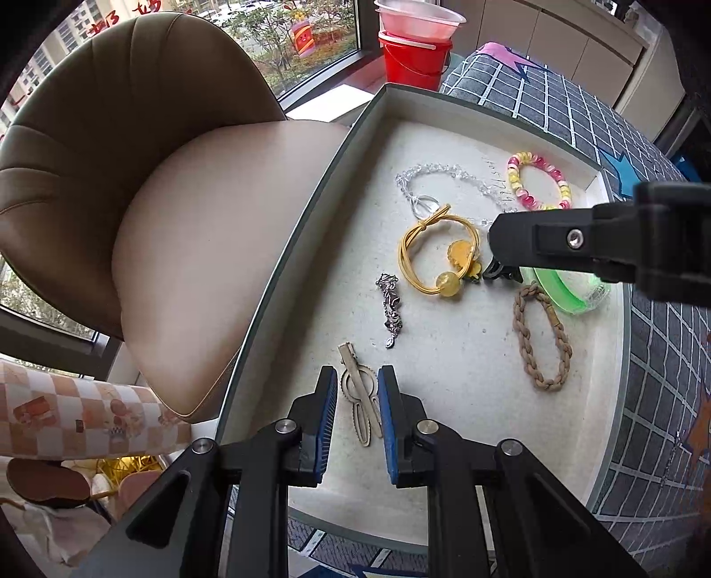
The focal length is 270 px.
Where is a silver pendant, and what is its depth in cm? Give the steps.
Location: (391, 311)
Edge pixels: (386, 273), (393, 346)
Apparent size = √((393 − 386)² + (346 − 273)²) = 73 px
True size ≈ 4.0 cm
Distance from the camera = focal length × true size / apparent size = 270 × 4.0 / 73 = 14.8 cm
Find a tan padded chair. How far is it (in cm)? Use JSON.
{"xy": [156, 178], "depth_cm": 37.8}
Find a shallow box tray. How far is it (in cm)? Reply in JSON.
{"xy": [289, 252], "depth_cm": 13.1}
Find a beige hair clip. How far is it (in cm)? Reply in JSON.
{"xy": [362, 400], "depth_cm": 13.7}
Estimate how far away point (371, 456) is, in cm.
12.9
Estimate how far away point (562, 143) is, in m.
0.154
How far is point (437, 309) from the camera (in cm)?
14.9
